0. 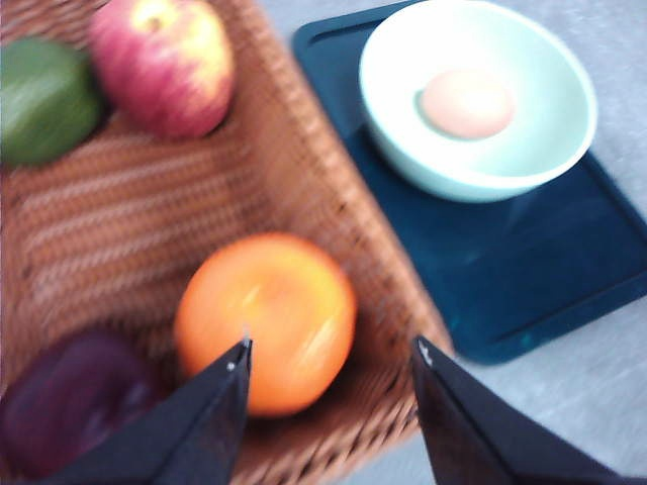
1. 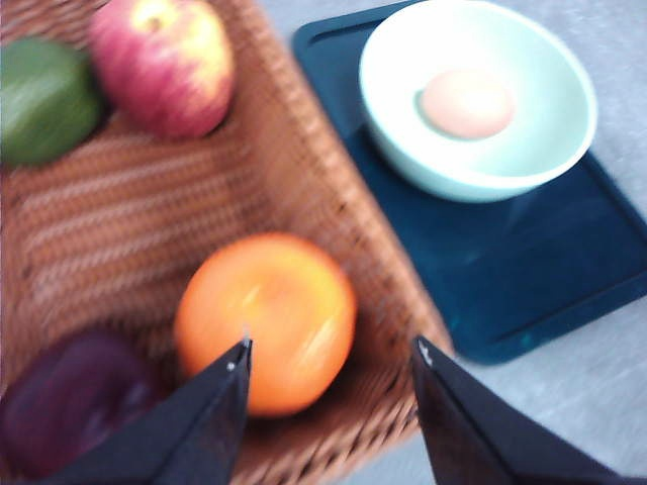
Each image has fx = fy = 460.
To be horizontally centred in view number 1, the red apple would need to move right.
